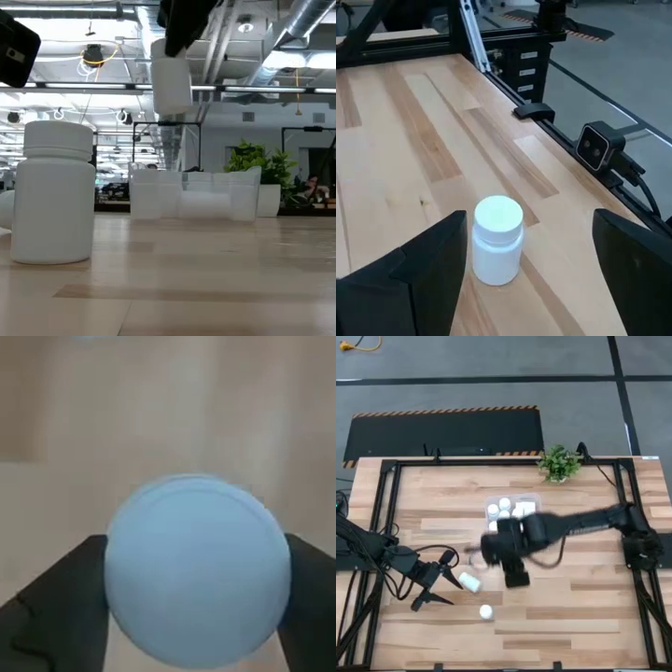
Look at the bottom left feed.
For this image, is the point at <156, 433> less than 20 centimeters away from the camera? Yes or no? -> no
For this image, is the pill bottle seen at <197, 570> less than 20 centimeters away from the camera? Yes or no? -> yes
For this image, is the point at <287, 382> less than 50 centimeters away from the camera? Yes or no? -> yes
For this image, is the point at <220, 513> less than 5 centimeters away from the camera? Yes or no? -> no
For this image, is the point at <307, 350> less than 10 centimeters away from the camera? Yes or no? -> no
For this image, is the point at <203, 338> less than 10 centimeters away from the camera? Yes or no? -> no
